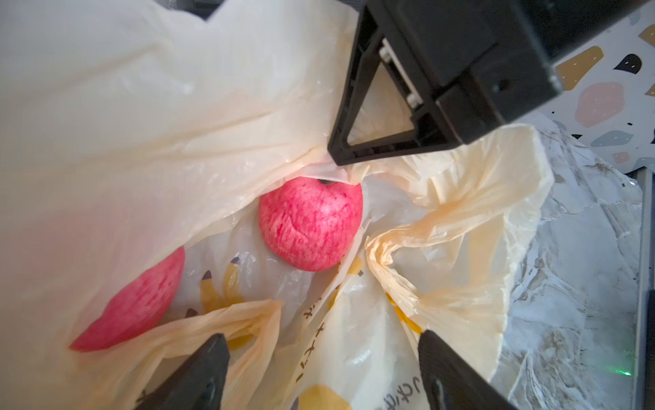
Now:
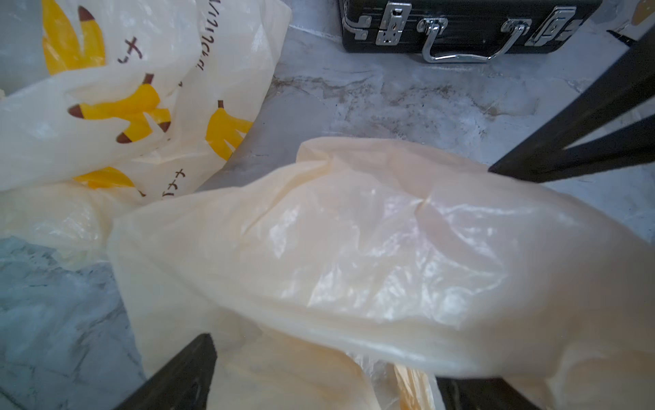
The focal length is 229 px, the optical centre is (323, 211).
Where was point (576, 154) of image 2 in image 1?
moved
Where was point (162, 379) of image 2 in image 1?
on the gripper
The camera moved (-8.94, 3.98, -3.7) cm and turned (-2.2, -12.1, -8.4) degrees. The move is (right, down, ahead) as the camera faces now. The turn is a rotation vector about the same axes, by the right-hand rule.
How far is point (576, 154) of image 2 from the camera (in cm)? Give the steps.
In image 1: it moved, so can't triangulate
Depth: about 7.2 cm
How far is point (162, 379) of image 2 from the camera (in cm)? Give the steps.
In image 1: it moves with the camera, so can't triangulate
Depth: about 6.7 cm
